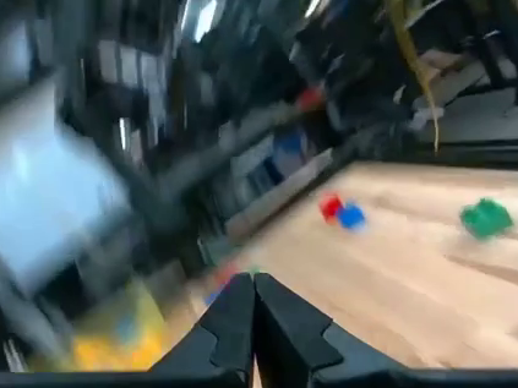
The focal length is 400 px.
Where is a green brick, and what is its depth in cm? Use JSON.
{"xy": [486, 219], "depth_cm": 36.7}
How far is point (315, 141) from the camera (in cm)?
304.5
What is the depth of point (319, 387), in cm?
5.6
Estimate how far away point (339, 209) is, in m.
0.606
